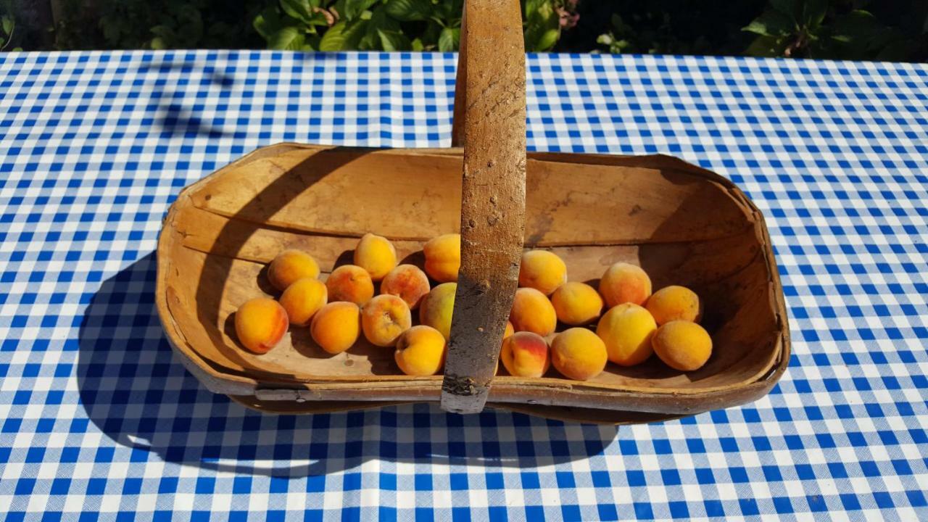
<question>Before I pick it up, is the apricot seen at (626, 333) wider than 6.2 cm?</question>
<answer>no</answer>
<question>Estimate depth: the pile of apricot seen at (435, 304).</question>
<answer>Its depth is about 87.0 cm.</answer>
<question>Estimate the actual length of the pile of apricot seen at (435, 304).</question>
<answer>around 37.4 cm</answer>
